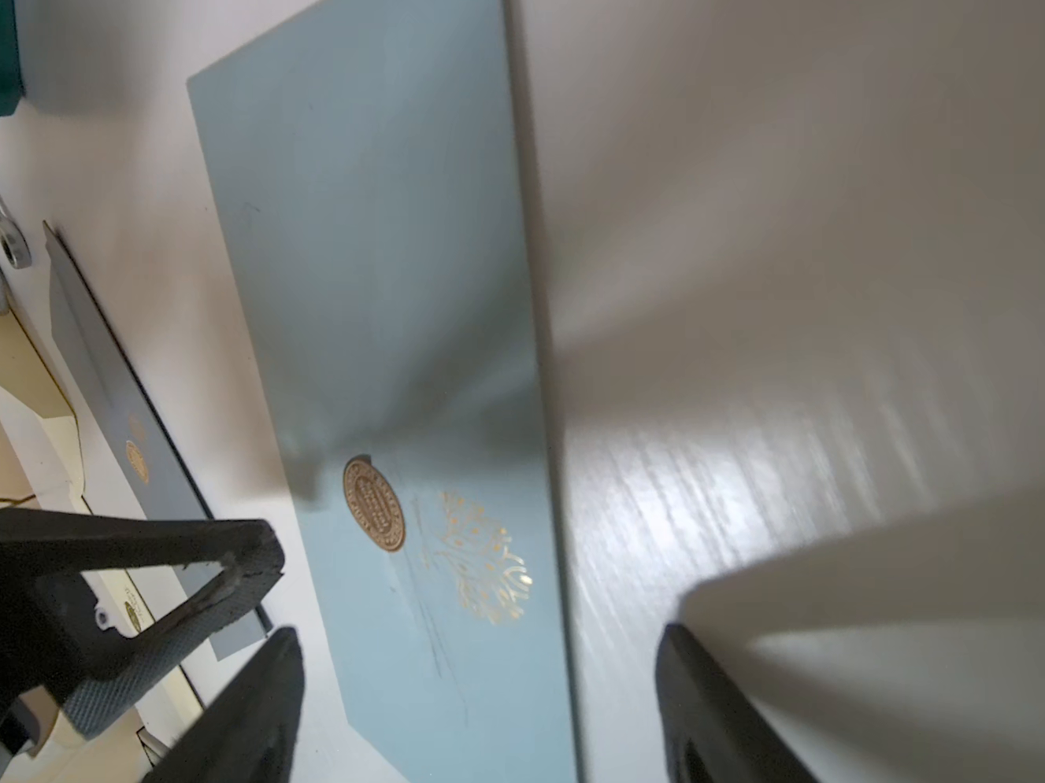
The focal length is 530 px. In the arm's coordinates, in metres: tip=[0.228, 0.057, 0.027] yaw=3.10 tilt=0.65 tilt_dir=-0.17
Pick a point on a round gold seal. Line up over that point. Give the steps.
Round gold seal: at (372, 501)
Spot straight below the gripper: (550, 569)
Error right in the image ≈ -0.059 m
Error up in the image ≈ -0.010 m (as if seen from straight overhead; perspective puts the point's pixel above the landing spot)
Image right, in the arm's axes = (cos(yaw), sin(yaw)) = (cos(3.10), sin(3.10)) = (-0.999, 0.042)
Image up, in the arm's axes = (-sin(yaw), cos(yaw)) = (-0.042, -0.999)
Move = error right × image right + error up × image up = -0.059 × (-0.999, 0.042) + (-0.010) × (-0.042, -0.999) = (0.059, 0.008) m
Target = tip + move = (0.228, 0.057) + (0.059, 0.008) = (0.287, 0.065) m
Length of the move = √(0.059² + 0.008²) = 0.060 m
Lined up already (within 0.02 m)? 0.060 ≥ 0.02, so no
